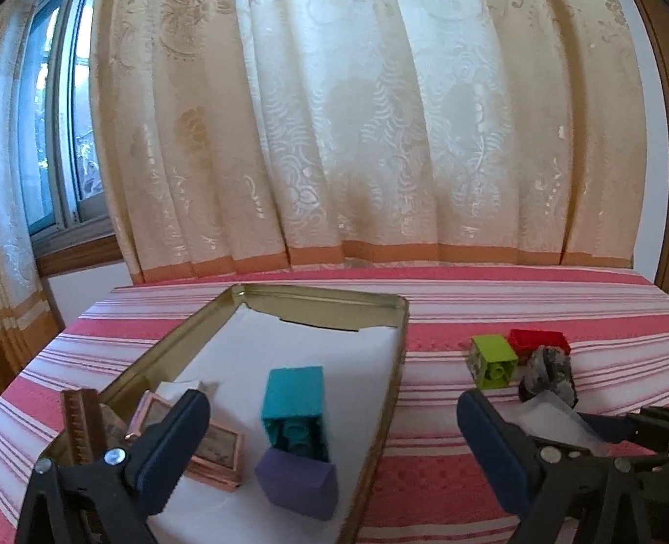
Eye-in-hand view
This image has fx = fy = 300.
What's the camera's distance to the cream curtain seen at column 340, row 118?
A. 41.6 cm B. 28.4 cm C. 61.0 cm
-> A
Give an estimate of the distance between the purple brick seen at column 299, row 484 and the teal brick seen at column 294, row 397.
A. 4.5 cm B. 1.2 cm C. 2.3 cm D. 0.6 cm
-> A
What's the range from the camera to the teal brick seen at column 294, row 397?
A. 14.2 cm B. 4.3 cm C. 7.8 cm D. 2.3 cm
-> A
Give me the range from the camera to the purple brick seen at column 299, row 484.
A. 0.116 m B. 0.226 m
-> A
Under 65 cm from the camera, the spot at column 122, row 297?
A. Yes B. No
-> A
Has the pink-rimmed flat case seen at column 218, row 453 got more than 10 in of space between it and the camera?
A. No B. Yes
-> A
